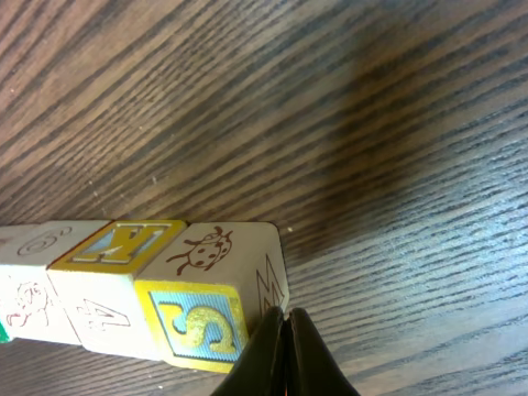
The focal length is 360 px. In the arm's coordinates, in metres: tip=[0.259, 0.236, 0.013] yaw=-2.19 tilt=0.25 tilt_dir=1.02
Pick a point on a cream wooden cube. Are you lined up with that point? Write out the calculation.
Cream wooden cube: pixel (9, 271)
Going straight down, the gripper lands at: (300, 277)
Gap right in the image ≈ -0.082 m
Gap up in the image ≈ 0.007 m
Image right, in the arm's axes = (cos(yaw), sin(yaw)) = (cos(-2.19), sin(-2.19)) = (-0.580, -0.814)
Image up, in the arm's axes = (-sin(yaw), cos(yaw)) = (0.814, -0.580)
Move = gap right × image right + gap up × image up = -0.082 × (-0.580, -0.814) + 0.007 × (0.814, -0.580) = (0.053, 0.063) m
Target = tip + move = (0.259, 0.236) + (0.053, 0.063) = (0.312, 0.299) m
Distance to move = √(0.053² + 0.063²) = 0.082 m
Lined up (within 0.02 m)? 0.082 ≥ 0.02, so no
